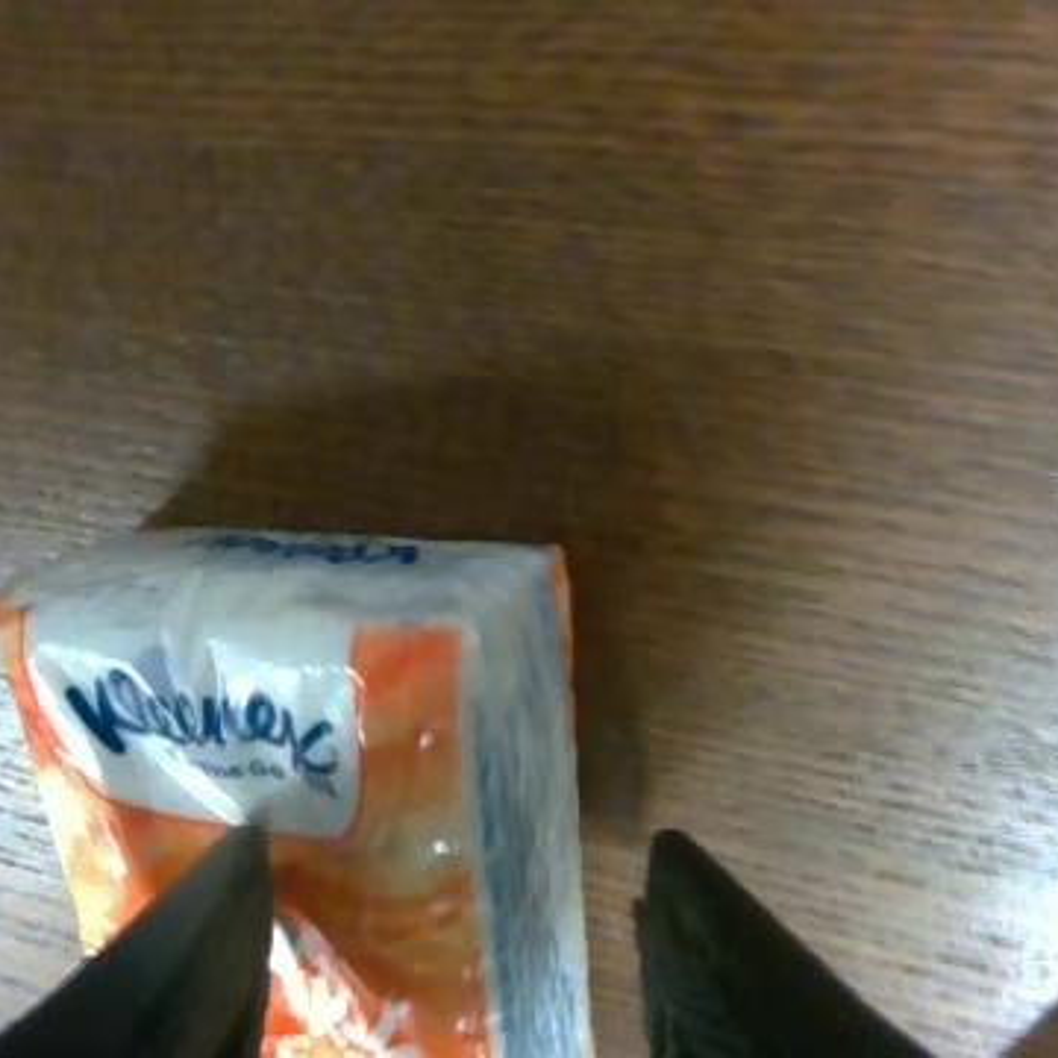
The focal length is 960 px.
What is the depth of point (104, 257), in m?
0.10
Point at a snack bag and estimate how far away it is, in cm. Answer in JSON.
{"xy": [289, 680], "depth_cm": 7.8}
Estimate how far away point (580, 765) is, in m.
0.10
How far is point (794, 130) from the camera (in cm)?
7.6
